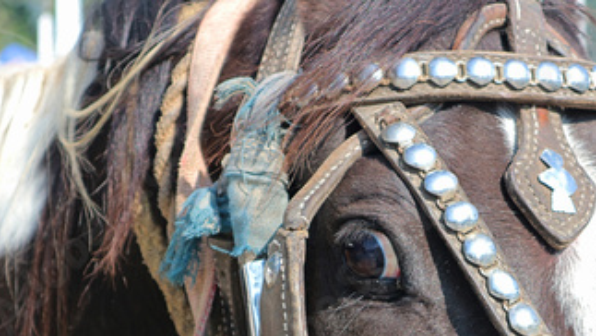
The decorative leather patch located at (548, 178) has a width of 4.5 cm.
